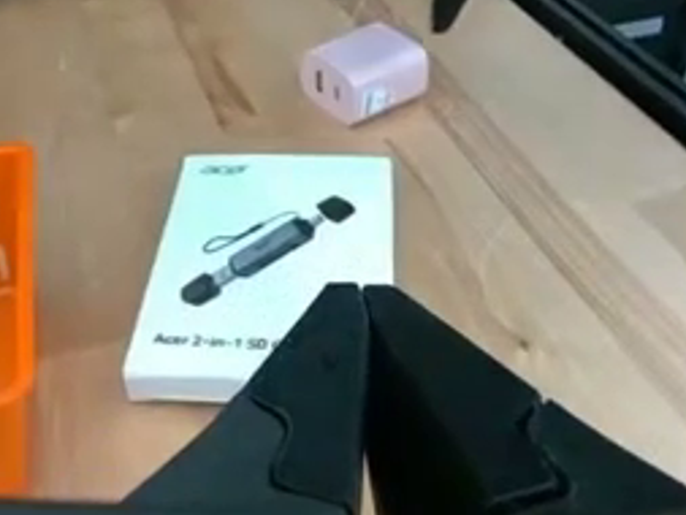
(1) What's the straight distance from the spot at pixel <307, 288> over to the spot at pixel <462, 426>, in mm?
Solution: 230 mm
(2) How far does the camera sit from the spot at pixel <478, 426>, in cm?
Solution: 7.2 cm
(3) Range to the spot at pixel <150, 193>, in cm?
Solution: 36.2 cm
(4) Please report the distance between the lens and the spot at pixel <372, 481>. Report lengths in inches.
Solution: 3.9 in
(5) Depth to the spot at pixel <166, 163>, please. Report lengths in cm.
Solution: 37.9 cm
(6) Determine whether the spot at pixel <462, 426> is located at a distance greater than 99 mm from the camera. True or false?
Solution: False
